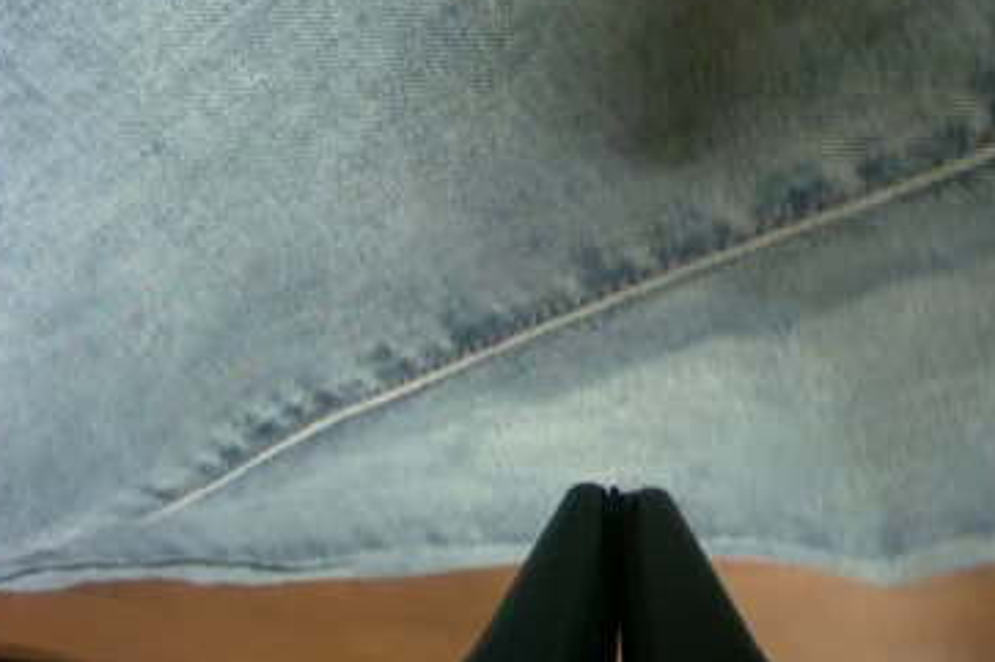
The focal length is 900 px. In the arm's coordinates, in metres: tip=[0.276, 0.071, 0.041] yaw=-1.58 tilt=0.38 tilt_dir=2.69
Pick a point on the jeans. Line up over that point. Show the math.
Jeans: pixel (792, 119)
Spot straight below the gripper: (676, 213)
Error right in the image ≈ 0.014 m
Error up in the image ≈ 0.020 m
Image right, in the arm's axes = (cos(yaw), sin(yaw)) = (cos(-1.58), sin(-1.58)) = (-0.009, -1.000)
Image up, in the arm's axes = (-sin(yaw), cos(yaw)) = (1.000, -0.009)
Move = error right * image right + error up * image up = 0.014 * (-0.009, -1.000) + 0.020 * (1.000, -0.009) = (0.020, -0.014) m
Goal = tip + move = (0.276, 0.071) + (0.020, -0.014) = (0.296, 0.057) m
Distance to move = sqrt(0.020^2 + (-0.014)^2) = 0.024 m
Lined up before the move (within 0.02 m)? 0.024 >= 0.02, so no
